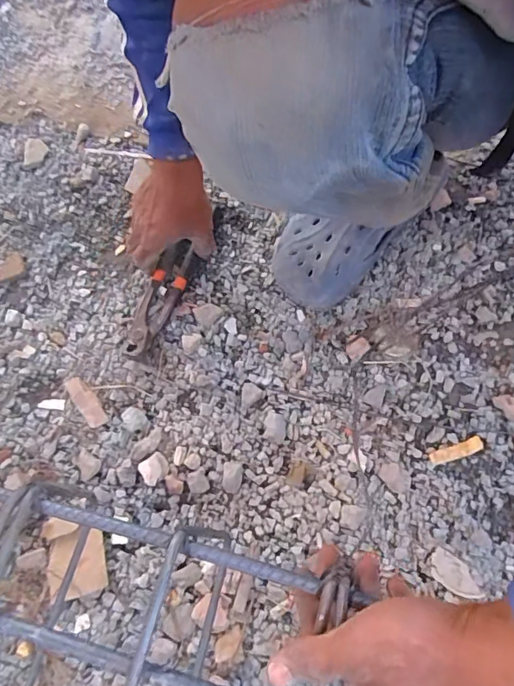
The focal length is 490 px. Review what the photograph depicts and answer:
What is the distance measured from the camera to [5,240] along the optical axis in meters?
0.641

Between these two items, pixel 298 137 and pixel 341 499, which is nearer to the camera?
pixel 298 137

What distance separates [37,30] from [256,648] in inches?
36.28

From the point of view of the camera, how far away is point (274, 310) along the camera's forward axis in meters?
0.575

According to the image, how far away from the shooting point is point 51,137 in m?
0.691

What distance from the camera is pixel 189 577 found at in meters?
0.478

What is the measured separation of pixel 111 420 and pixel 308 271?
10.78 inches

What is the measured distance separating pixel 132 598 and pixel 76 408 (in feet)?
0.679

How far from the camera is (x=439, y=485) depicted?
0.502m

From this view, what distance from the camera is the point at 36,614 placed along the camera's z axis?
0.469 meters

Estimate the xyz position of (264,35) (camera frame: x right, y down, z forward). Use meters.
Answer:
(0.003, -0.124, 0.198)

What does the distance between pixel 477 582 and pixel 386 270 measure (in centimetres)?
34.0

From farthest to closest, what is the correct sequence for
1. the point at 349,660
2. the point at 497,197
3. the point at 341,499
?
the point at 497,197
the point at 341,499
the point at 349,660

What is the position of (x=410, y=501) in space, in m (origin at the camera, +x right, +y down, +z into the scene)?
(0.157, 0.162, 0.499)

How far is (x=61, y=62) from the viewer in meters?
0.751

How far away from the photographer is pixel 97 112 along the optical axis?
2.321 ft

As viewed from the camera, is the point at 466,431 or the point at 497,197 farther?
the point at 497,197

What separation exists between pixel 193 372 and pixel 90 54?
0.555 m

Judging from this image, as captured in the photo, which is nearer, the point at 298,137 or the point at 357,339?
the point at 298,137

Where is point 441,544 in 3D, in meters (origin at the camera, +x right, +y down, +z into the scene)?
(0.182, 0.198, 0.480)

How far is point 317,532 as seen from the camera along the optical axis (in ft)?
1.600

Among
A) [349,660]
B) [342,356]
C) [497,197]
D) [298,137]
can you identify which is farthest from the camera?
[497,197]

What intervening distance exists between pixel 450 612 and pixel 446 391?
0.325 metres
